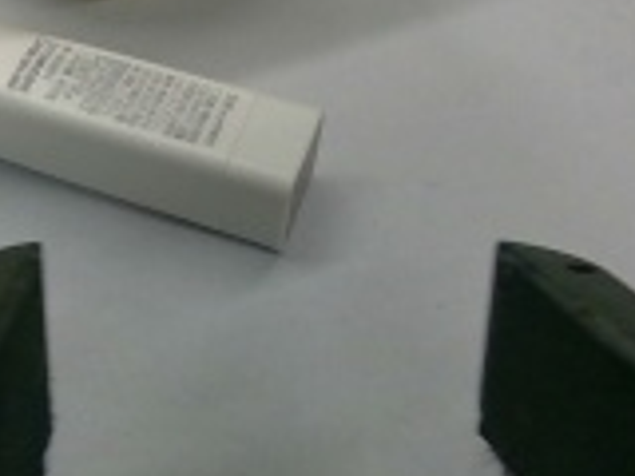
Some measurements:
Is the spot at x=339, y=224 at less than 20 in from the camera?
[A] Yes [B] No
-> [A] Yes
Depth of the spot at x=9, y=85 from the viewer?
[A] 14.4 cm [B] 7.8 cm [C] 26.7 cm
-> [A] 14.4 cm
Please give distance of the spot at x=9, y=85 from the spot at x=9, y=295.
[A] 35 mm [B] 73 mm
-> [B] 73 mm
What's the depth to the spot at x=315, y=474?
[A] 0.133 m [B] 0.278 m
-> [A] 0.133 m
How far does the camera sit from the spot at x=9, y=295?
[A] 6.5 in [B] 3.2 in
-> [B] 3.2 in
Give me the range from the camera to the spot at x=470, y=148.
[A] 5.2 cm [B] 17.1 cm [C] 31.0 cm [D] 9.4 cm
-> [B] 17.1 cm
